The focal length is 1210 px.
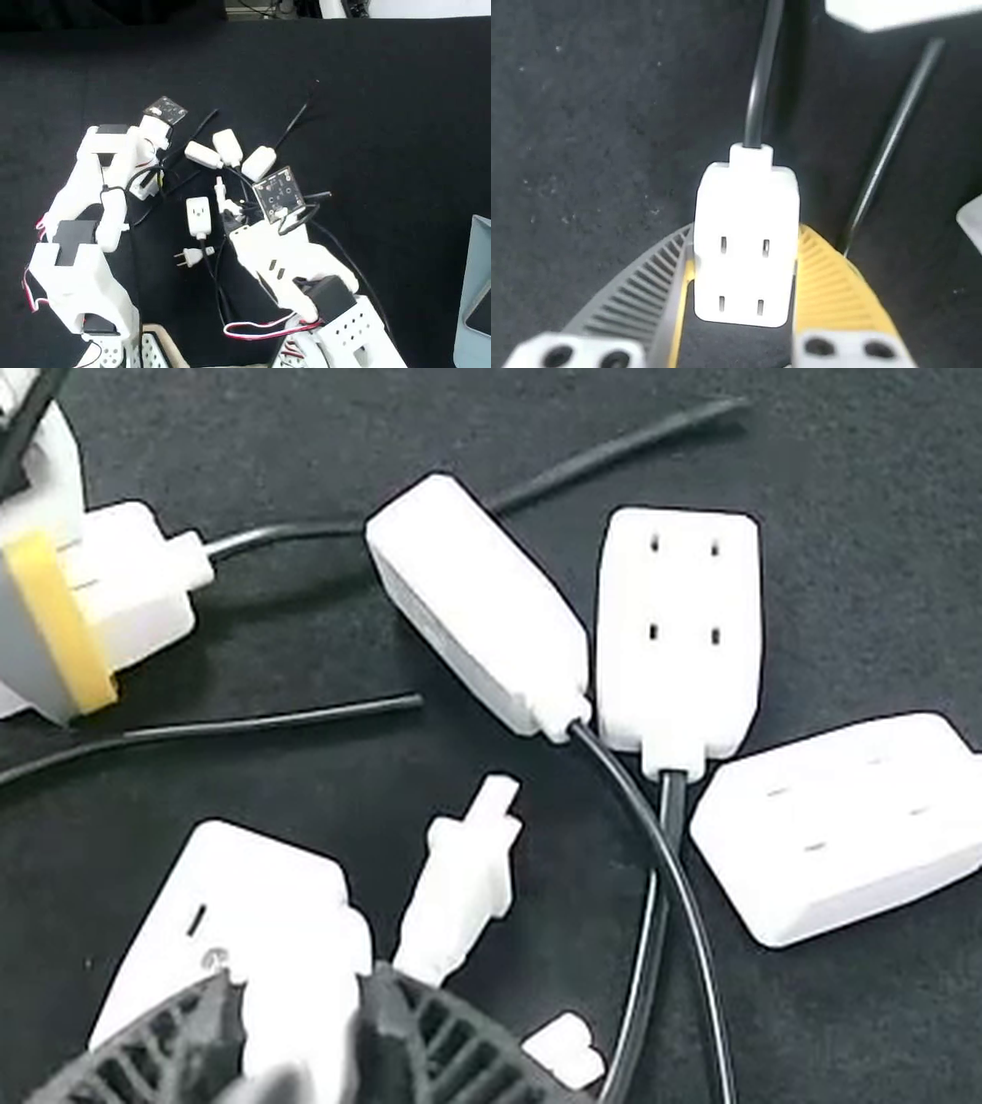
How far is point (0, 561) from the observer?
7.70 inches

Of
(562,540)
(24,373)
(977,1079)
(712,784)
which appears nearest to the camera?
(24,373)

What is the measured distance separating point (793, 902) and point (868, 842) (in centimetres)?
1.7

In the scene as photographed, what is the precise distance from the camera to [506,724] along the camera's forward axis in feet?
0.800

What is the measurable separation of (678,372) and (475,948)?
149 millimetres

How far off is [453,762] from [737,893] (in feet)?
0.195

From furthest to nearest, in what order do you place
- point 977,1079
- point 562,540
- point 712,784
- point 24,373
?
point 562,540, point 712,784, point 977,1079, point 24,373

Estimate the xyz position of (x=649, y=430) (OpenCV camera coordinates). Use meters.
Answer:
(0.035, -0.068, 0.281)

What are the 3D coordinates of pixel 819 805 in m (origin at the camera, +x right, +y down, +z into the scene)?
(0.056, 0.012, 0.214)

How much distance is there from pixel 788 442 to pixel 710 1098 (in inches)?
5.83

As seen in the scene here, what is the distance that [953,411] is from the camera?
0.285 meters

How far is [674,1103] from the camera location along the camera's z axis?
8.09 inches

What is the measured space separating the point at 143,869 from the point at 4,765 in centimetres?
4.0

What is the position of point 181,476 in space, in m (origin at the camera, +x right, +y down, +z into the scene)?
(-0.071, -0.060, 0.279)

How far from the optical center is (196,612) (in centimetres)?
25.9

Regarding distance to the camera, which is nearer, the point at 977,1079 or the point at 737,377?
the point at 977,1079

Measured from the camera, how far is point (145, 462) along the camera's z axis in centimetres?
28.1

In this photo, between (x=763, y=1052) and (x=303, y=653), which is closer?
(x=763, y=1052)

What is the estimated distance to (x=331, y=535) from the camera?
268 millimetres

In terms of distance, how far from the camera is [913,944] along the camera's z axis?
221 mm

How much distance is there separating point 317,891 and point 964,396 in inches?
7.31

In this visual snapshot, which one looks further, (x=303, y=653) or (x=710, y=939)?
(x=303, y=653)

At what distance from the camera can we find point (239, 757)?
240 mm
